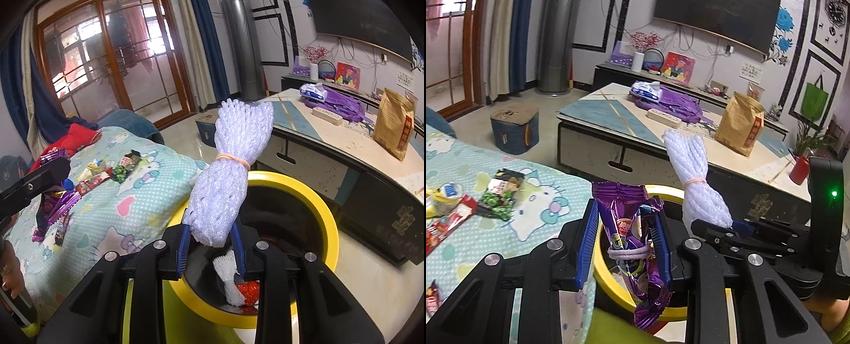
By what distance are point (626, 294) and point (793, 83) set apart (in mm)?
2485

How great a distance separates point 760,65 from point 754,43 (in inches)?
9.69

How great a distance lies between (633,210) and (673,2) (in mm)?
2247

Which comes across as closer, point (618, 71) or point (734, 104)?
point (734, 104)

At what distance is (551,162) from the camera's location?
121.5 centimetres

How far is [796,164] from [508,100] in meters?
2.422

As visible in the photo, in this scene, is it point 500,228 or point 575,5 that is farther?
point 575,5

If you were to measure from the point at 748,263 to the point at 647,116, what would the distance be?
94.8cm

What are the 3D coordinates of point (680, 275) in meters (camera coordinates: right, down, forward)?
(0.016, 0.038, 0.070)

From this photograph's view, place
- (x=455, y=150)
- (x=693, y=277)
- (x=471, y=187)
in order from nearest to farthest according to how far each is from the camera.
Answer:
(x=693, y=277), (x=471, y=187), (x=455, y=150)

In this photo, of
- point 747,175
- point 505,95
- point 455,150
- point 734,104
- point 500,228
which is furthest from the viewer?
point 505,95

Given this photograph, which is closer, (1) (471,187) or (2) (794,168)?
(1) (471,187)

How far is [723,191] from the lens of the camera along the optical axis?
31.49 inches

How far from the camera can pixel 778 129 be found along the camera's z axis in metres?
1.658

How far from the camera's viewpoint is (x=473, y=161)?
279 mm

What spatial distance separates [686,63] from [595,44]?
1058 mm

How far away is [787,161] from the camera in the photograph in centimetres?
98.7

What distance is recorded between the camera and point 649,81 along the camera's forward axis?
1.786 m

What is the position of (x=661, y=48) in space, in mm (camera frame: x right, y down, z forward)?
(270, -1274, 1915)

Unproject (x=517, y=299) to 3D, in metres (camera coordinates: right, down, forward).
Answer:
(-0.100, 0.113, 0.134)

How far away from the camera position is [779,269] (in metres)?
0.112

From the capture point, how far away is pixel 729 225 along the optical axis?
0.206 metres

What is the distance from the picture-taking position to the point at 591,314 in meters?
0.220
